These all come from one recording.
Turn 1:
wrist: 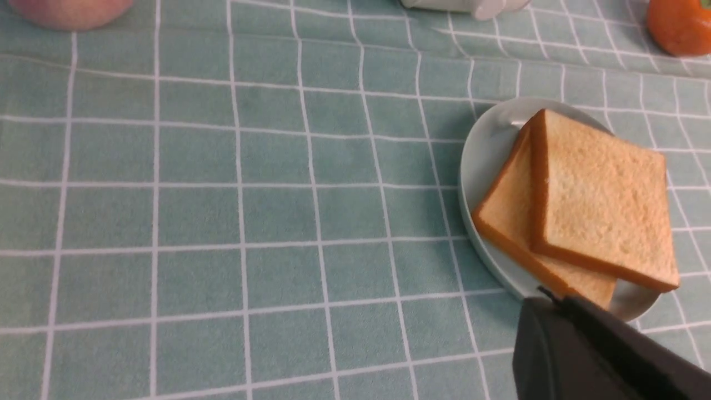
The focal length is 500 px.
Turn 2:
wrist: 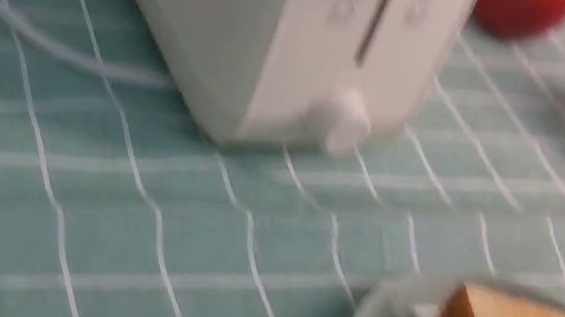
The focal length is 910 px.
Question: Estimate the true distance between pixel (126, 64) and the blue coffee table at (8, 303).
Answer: Somewhere around 18.0 cm.

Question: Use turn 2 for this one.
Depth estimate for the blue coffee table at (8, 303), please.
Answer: It's about 36.2 cm away.

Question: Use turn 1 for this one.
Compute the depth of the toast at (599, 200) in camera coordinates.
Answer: Around 37.1 cm.

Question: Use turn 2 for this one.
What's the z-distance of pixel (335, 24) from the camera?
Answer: Close to 44.1 cm.

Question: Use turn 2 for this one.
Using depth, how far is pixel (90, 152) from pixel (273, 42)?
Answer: Somewhere around 10.3 cm.

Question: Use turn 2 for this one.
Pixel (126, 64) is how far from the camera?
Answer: Depth: 50.1 cm.

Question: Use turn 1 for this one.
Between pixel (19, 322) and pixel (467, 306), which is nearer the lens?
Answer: pixel (19, 322)

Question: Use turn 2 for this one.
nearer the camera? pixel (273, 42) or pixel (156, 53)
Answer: Pixel (273, 42).

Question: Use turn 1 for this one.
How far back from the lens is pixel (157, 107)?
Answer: The camera is 31.1 cm from pixel (157, 107).

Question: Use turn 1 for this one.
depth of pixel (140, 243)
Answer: About 27.6 cm.

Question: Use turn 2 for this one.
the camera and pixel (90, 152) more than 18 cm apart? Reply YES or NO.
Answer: YES

